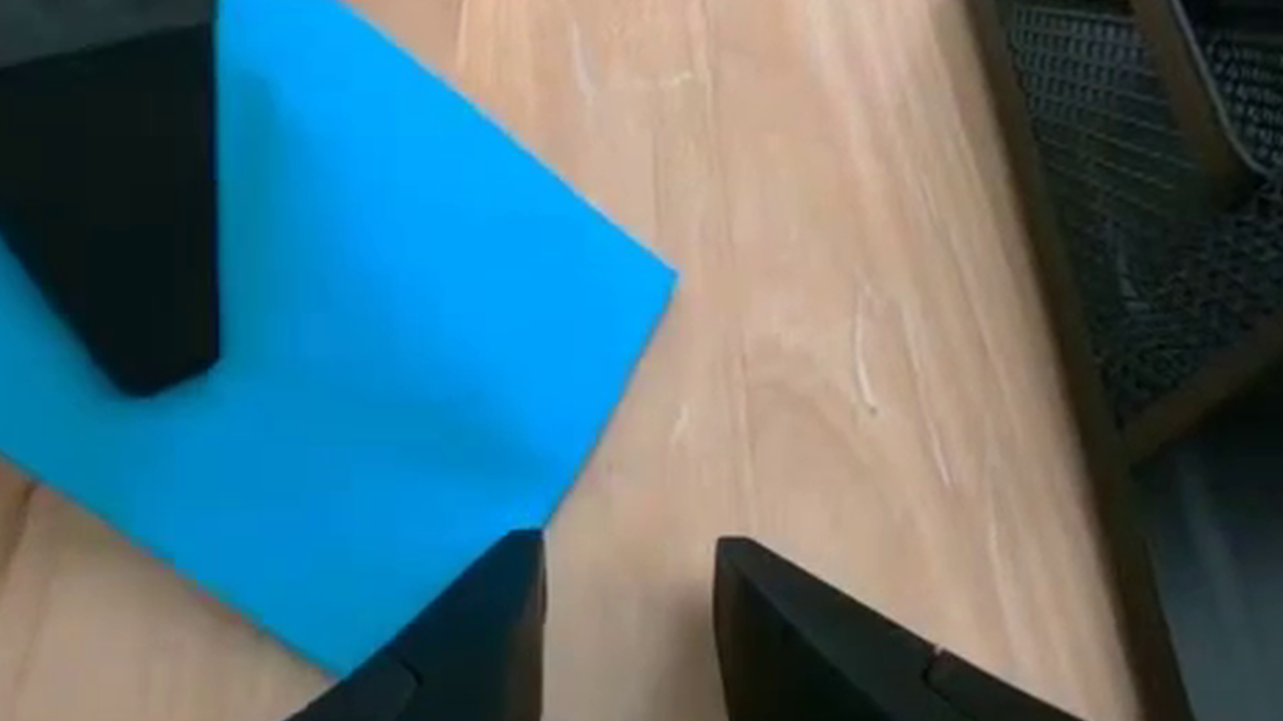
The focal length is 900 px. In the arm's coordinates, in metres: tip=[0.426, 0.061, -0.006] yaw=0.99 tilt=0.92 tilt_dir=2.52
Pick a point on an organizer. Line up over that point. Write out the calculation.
Organizer: pixel (1179, 187)
Going straight down, the gripper lands at: (615, 579)
Gap right in the picture ≈ 0.077 m
Gap up in the picture ≈ 0.049 m
Picture right, in the arm's axes = (cos(yaw), sin(yaw)) = (cos(0.99), sin(0.99)) = (0.549, 0.836)
Picture up, in the arm's axes = (-sin(yaw), cos(yaw)) = (-0.836, 0.549)
Move = gap right × picture right + gap up × picture up = 0.077 × (0.549, 0.836) + 0.049 × (-0.836, 0.549) = (0.001, 0.091) m
Goal = tip + move = (0.426, 0.061) + (0.001, 0.091) = (0.427, 0.152) m
Distance to move = √(0.001² + 0.091²) = 0.091 m
Already lined up (within 0.02 m)? 0.091 ≥ 0.02, so no
